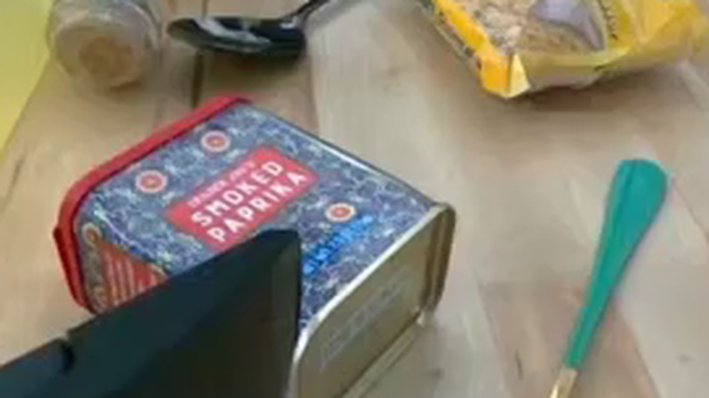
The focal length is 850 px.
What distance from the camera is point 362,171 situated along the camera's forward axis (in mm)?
240

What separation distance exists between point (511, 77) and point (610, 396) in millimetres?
132

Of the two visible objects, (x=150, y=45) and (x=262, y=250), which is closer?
(x=262, y=250)

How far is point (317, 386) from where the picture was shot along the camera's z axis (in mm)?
216

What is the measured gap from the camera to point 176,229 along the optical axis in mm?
222

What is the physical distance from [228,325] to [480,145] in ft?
0.80

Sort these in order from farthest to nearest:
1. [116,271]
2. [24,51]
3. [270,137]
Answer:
[24,51] > [270,137] > [116,271]

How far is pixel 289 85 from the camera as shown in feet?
1.15

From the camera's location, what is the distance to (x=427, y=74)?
1.184 ft

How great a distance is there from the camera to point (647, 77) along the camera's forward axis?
0.37 metres

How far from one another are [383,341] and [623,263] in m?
0.09

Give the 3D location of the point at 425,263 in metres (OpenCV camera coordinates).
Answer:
(0.020, 0.017, 0.233)

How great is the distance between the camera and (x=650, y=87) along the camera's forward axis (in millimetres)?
362

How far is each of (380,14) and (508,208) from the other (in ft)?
0.46

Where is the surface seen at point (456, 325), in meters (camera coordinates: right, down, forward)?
(0.031, 0.038, 0.258)

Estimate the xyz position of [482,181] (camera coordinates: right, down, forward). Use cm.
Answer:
(4.7, -0.6, 30.9)

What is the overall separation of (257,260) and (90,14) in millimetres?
244

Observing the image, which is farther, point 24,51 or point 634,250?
point 24,51

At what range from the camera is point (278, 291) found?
0.10m

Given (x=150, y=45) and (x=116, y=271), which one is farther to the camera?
(x=150, y=45)

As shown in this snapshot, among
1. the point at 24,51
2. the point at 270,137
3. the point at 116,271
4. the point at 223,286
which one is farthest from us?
the point at 24,51

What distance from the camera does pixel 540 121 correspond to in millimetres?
339

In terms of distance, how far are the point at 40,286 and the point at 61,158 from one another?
60mm
